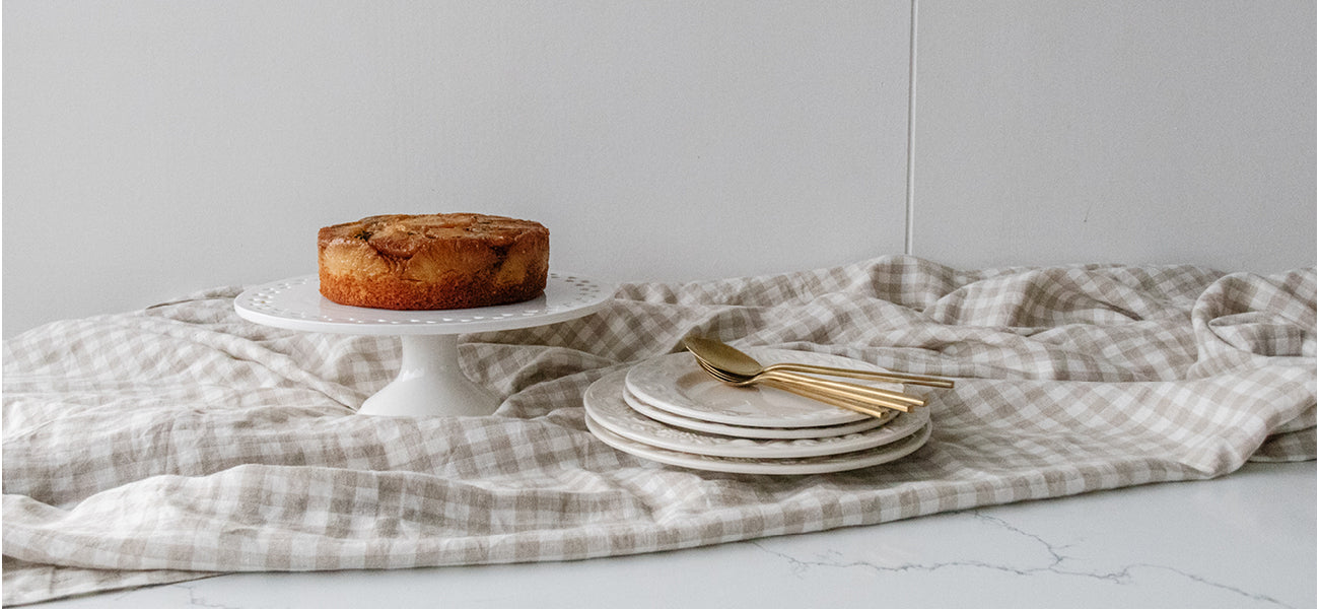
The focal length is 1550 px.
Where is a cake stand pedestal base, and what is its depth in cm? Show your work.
Position in the image: (430, 384)
Endpoints: (361, 404), (497, 398)
Apparent size = √((497 - 361)² + (404 - 398)²) = 136 px
Physical size ≈ 11.0 cm
Distance from the camera = focal length · physical size / apparent size = 1550 · 11.0 / 136 = 125.4 cm
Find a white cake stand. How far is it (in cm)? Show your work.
Position in the image: (421, 336)
Endpoints: (238, 316), (603, 305)
Apparent size = √((603 - 238)² + (316 - 305)²) = 365 px
Physical size ≈ 29.2 cm
Distance from the camera = focal length · physical size / apparent size = 1550 · 29.2 / 365 = 124.0 cm
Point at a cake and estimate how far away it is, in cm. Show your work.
Position in the image: (433, 261)
Endpoints: (320, 264), (549, 259)
Apparent size = √((549 - 320)² + (264 - 259)²) = 229 px
Physical size ≈ 18.1 cm
Distance from the camera = focal length · physical size / apparent size = 1550 · 18.1 / 229 = 122.5 cm
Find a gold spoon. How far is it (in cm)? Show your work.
Position in the image: (753, 367)
Endpoints: (687, 349), (951, 387)
Apparent size = √((951 - 687)² + (387 - 349)²) = 267 px
Physical size ≈ 20.9 cm
Distance from the camera = focal length · physical size / apparent size = 1550 · 20.9 / 267 = 121.3 cm
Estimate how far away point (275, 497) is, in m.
1.035
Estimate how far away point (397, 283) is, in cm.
121.3
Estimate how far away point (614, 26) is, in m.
1.585
